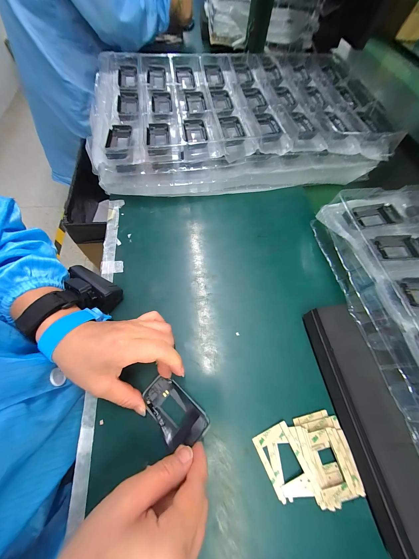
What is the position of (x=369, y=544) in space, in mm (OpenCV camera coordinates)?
(144, 238, 186)

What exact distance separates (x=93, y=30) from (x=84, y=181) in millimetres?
426

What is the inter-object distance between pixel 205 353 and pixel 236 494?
0.432 ft

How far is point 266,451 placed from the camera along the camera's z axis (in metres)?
0.21

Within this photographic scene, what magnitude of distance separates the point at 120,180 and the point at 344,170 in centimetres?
40.3

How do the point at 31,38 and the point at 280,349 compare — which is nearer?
the point at 280,349

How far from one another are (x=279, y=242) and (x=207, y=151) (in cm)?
18.7

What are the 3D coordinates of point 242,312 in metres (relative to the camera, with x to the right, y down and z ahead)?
(0.045, 0.044, 0.280)

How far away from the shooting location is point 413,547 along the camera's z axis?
6.39 inches

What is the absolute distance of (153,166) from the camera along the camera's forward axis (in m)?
0.33

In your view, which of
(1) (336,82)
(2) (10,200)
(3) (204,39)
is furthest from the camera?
(3) (204,39)

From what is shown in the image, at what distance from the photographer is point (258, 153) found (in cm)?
34.4

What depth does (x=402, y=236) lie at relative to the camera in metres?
0.28

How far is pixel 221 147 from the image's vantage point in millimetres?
331

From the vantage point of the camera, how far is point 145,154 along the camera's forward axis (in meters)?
0.32

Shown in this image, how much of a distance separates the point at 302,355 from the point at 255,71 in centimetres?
61.4

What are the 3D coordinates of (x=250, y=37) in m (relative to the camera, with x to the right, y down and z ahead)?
(0.107, -0.636, 0.544)

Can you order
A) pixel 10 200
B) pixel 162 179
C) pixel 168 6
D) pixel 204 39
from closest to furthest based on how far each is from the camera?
pixel 10 200
pixel 162 179
pixel 168 6
pixel 204 39

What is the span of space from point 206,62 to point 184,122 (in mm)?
204

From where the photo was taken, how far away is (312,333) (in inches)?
9.94

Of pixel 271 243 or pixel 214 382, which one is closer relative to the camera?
pixel 214 382

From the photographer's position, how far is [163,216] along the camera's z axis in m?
0.36

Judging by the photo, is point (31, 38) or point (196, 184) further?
point (31, 38)
